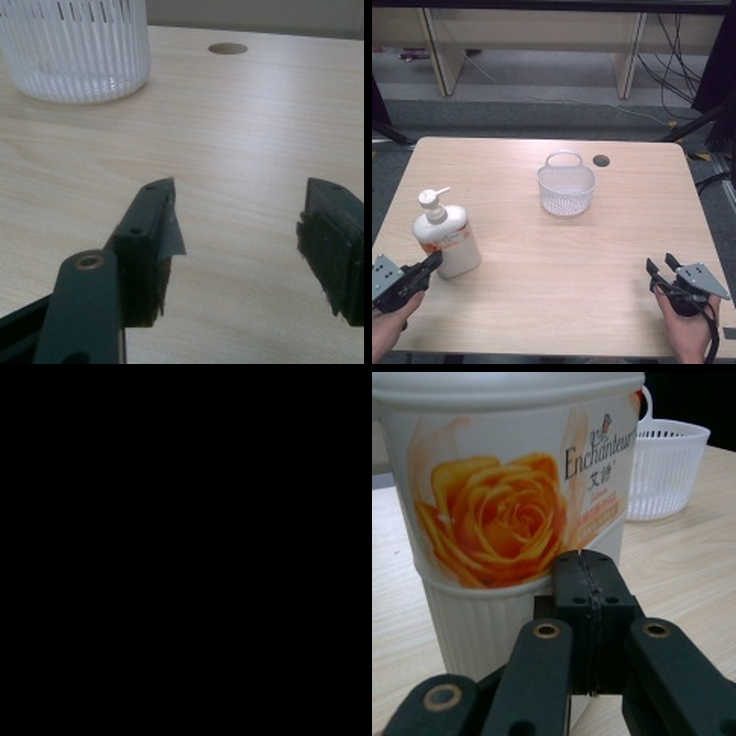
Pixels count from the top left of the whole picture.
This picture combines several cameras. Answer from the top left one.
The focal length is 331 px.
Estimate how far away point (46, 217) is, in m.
0.182
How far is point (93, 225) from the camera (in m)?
0.177
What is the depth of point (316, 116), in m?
0.265
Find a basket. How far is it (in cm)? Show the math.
Pixel: (71, 49)
Endpoints: (4, 51), (149, 51)
Size in pixels = 149 - 4 = 145 px
Real size ~ 12.4 cm
Depth = focal length * real size / size in pixels = 331 * 12.4 / 145 = 28.3 cm
